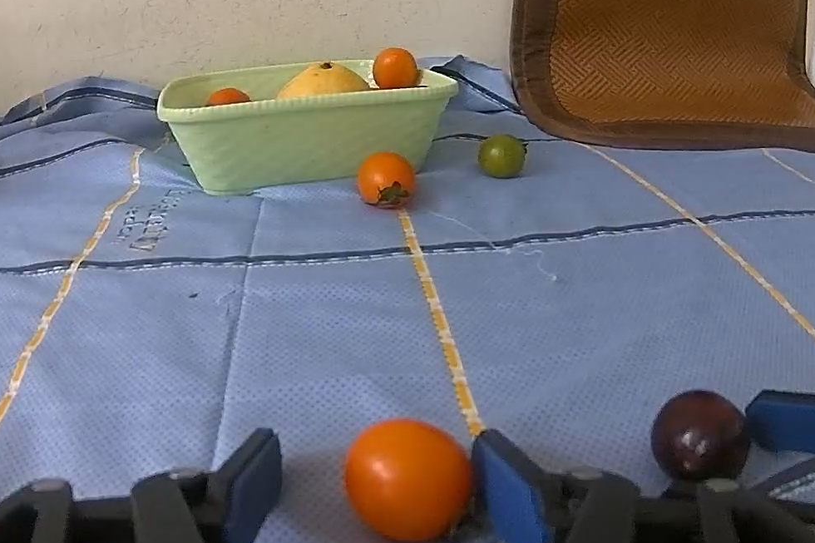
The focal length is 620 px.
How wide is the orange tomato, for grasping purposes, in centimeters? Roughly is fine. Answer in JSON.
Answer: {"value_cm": 3}
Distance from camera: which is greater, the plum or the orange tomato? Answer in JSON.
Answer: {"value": "orange tomato"}
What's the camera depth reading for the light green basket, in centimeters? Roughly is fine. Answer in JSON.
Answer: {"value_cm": 32}
